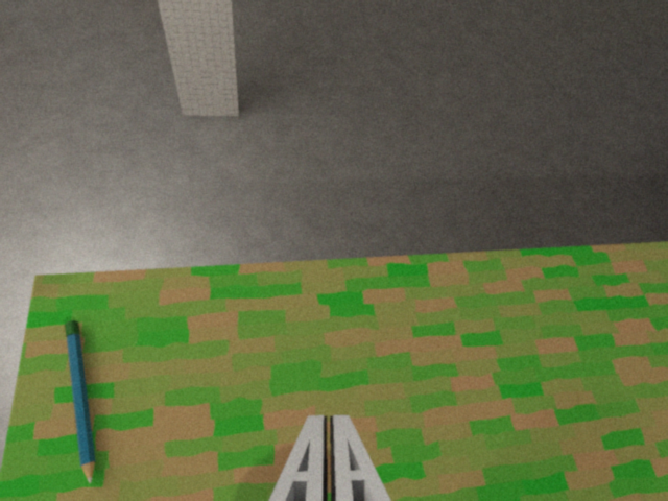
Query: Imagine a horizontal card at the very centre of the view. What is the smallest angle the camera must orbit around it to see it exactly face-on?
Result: Around 28 degrees
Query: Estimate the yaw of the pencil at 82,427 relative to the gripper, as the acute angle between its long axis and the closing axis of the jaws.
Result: Around 72 degrees
